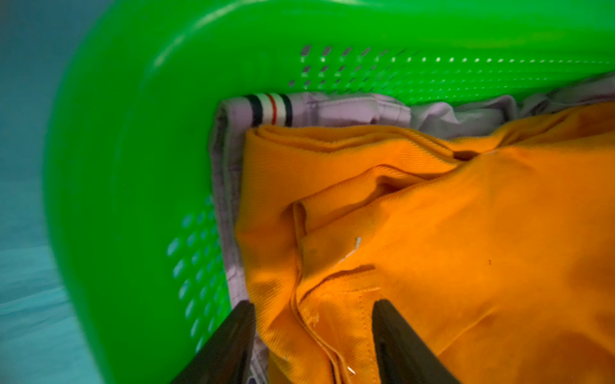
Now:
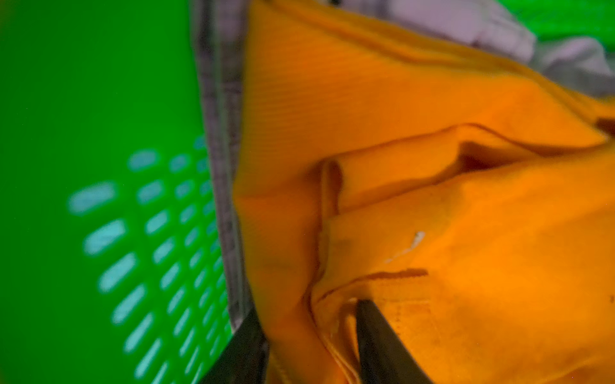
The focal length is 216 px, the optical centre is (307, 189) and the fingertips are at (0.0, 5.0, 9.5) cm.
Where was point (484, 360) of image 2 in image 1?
[422, 322]
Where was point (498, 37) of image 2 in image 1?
[387, 113]
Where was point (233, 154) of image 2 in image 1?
[233, 206]
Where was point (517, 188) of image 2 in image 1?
[413, 201]
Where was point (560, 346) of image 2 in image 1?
[472, 303]
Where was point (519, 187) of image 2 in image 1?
[414, 200]
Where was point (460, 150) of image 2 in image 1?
[378, 181]
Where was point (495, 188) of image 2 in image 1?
[400, 203]
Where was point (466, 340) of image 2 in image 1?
[408, 311]
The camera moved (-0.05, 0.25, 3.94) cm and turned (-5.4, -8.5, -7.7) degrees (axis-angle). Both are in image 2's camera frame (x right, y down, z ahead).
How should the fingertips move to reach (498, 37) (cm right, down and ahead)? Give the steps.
Match in image 1: (387, 113)
Lens distortion: small
Without the rotation = (387, 113) rotated by (5.4, 8.5, 7.7) degrees = (442, 98)
Disparity in y = 98 - 37 = 61 px
Pixels from centre = 98 - 189 = -91 px
Depth = (focal length × move down - pixels from centre × move ahead) / disparity = (216 × 0.25 - (-91) × 3.94) / 61 = (54 - (-358.54)) / 61 = 412.54 / 61 = 6.8 cm
Right of the camera ≈ 6.0 cm
Down from the camera ≈ -4.5 cm
Offset = (right, down, depth) - fingertips = (6.0, -4.5, 6.8) - (0.0, 5.0, 9.5) = (6.0, -9.5, -2.7) cm
Is that point where the fingertips would close? no
